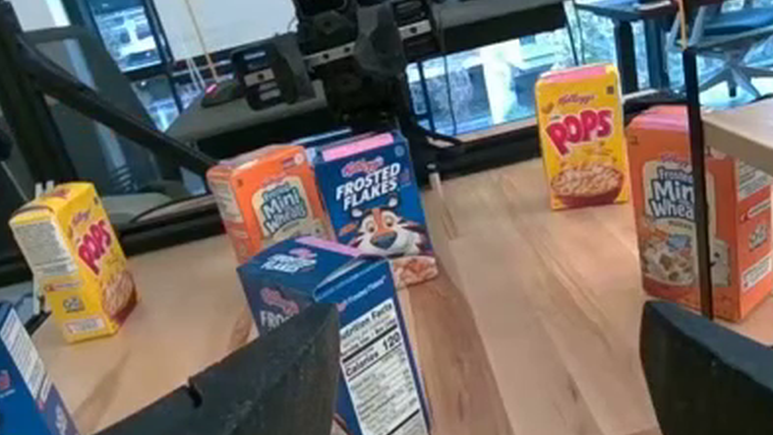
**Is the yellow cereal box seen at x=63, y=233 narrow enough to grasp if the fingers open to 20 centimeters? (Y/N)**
Y.

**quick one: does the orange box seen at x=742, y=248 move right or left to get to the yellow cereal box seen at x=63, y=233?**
Left.

